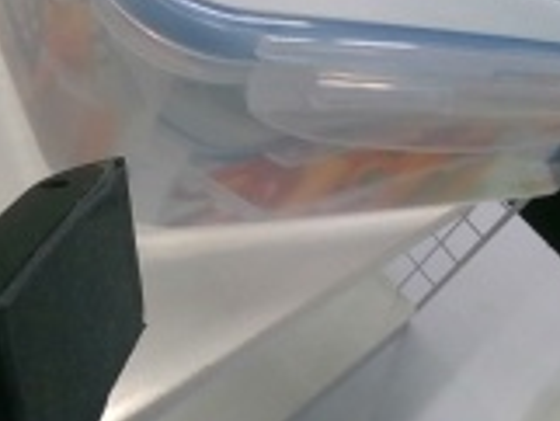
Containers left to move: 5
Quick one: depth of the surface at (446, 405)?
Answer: 46.3 cm
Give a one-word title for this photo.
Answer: Container
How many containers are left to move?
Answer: 5 containers
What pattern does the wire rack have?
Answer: The wire rack has a grid of crossing wires.
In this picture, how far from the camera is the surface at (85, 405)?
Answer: 9.2 cm
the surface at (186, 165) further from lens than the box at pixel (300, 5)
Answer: Yes
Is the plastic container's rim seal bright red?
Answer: No, the seal along the container's rim is blue.
